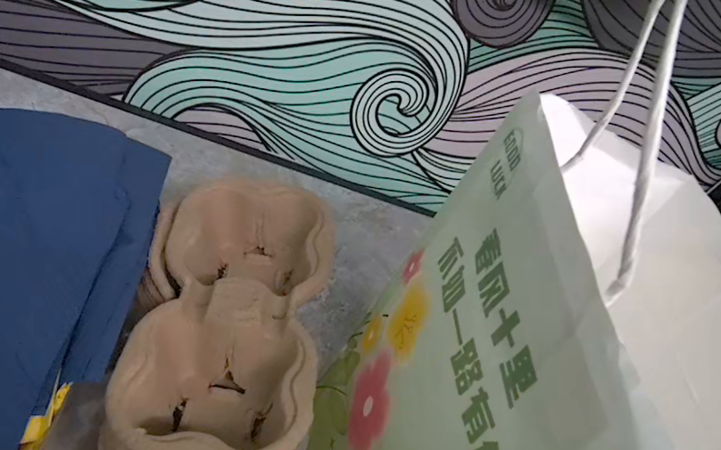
Compare the depth of the point at (393, 208) and the point at (714, 434); which is closer to the camera?
The point at (714, 434)
Compare the depth of the point at (494, 196) and the point at (526, 280); which is closer to the camera?
The point at (526, 280)
Compare the depth of the point at (21, 60) and the point at (504, 363); which is closer to the camera?
The point at (504, 363)
Along the viewing direction, how far away is the point at (343, 396)? Roughly is fine. Spell it out.
Three hundred ninety-seven millimetres
